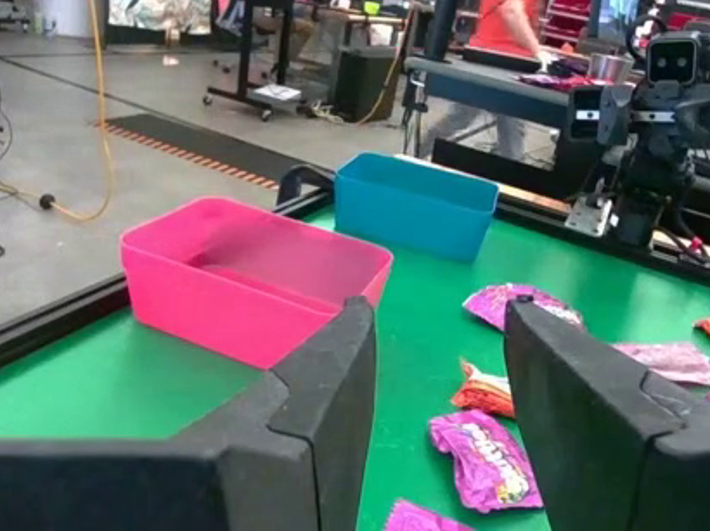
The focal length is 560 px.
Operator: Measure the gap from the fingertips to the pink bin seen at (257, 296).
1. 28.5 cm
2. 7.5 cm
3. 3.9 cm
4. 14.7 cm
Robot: 1
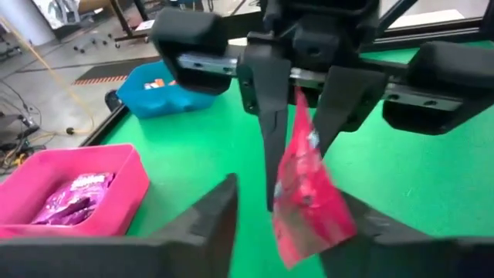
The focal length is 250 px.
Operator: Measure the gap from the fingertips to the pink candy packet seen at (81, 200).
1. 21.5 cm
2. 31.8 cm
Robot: 2
